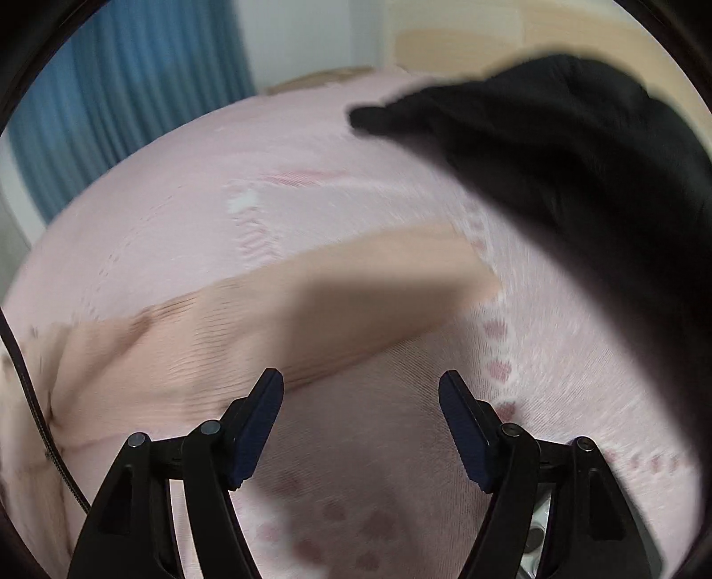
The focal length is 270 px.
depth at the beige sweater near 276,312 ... 16.3cm
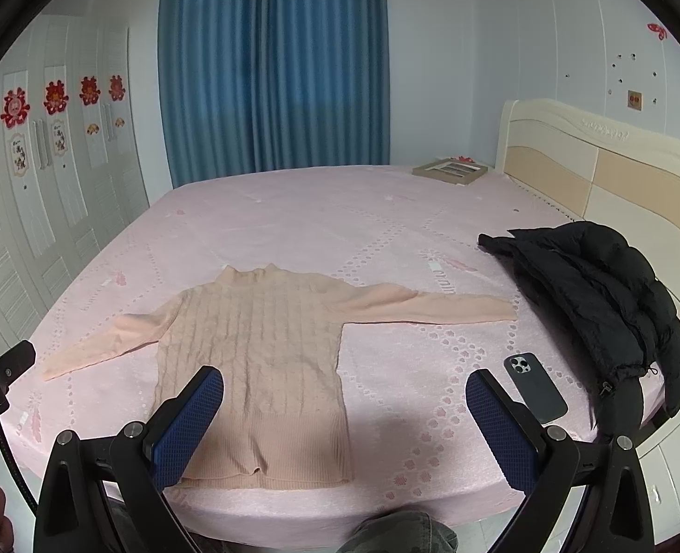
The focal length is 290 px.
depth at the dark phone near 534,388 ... 37.9cm
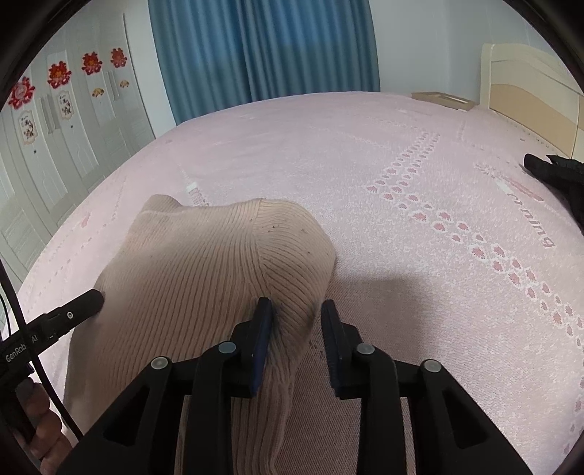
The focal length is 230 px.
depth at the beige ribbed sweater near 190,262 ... 14.6cm
